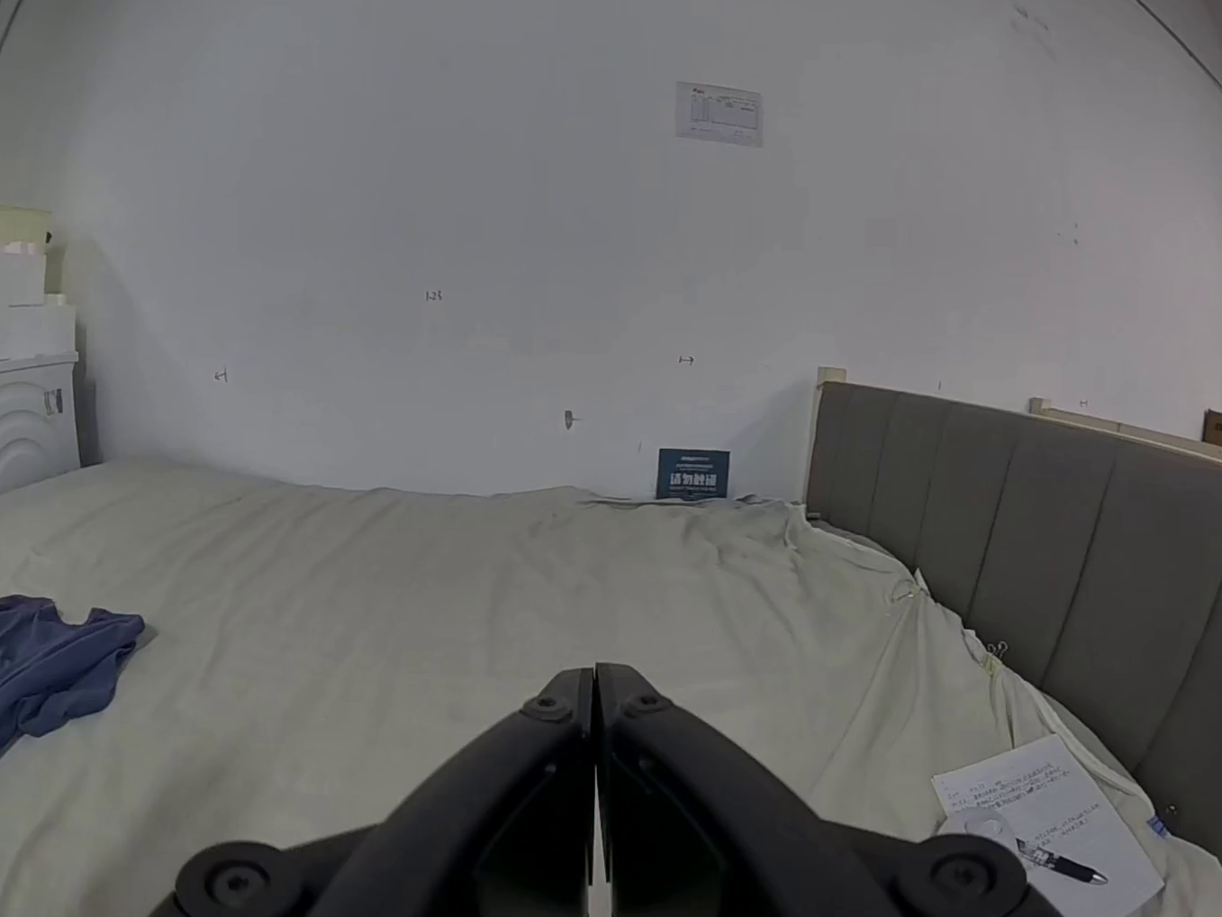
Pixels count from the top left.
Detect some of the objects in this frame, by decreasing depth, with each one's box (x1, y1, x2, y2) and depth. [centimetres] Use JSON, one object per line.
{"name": "dark blue box", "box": [656, 449, 730, 500], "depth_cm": 124.3}
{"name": "white paper sheet", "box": [676, 82, 763, 147], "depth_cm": 107.4}

